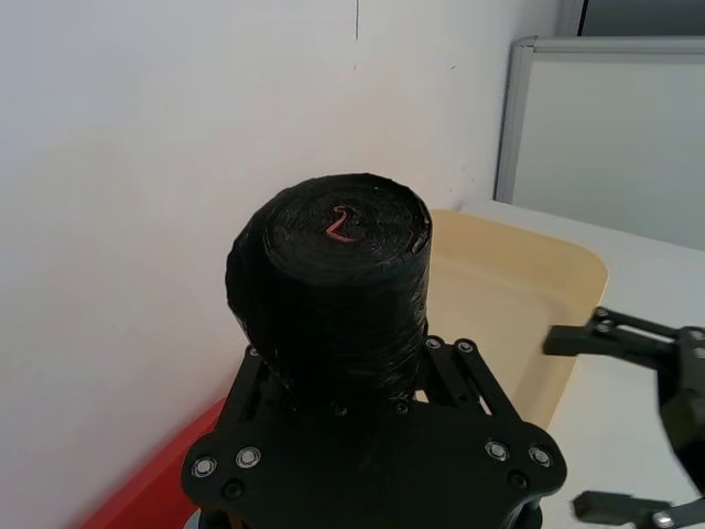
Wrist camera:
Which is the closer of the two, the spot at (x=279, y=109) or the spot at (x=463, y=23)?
The spot at (x=279, y=109)
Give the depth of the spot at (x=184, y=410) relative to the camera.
15 inches
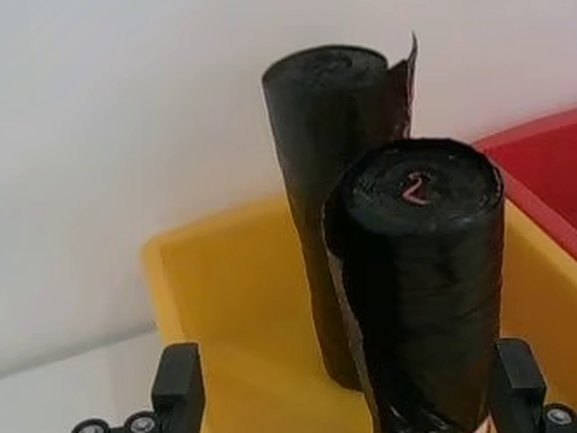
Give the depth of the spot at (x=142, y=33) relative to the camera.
14 inches
